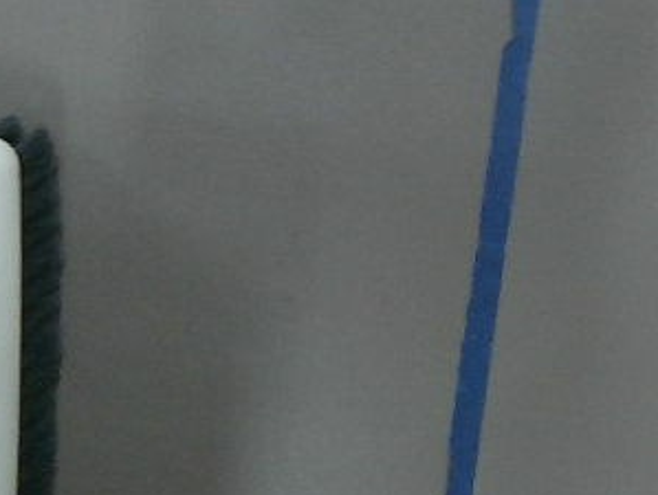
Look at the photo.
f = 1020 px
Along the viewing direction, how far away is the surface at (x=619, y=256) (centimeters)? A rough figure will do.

~33 centimeters

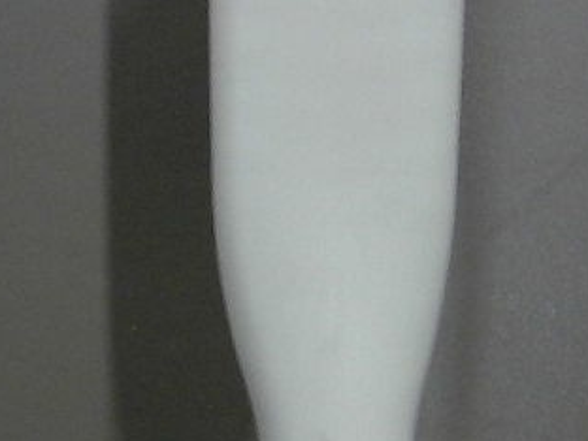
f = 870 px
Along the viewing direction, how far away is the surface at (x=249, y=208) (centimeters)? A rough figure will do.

~13 centimeters

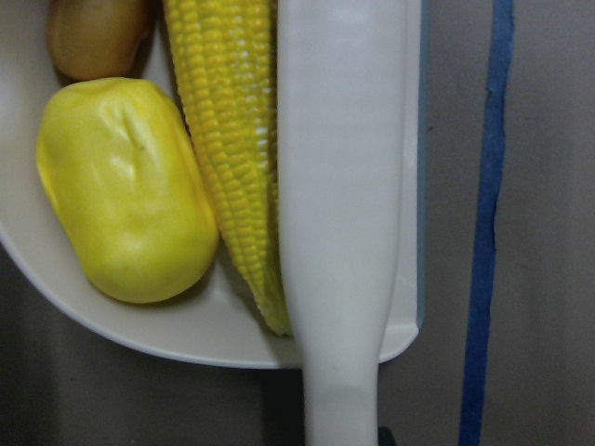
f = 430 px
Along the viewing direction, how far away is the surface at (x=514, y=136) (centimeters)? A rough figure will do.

~19 centimeters

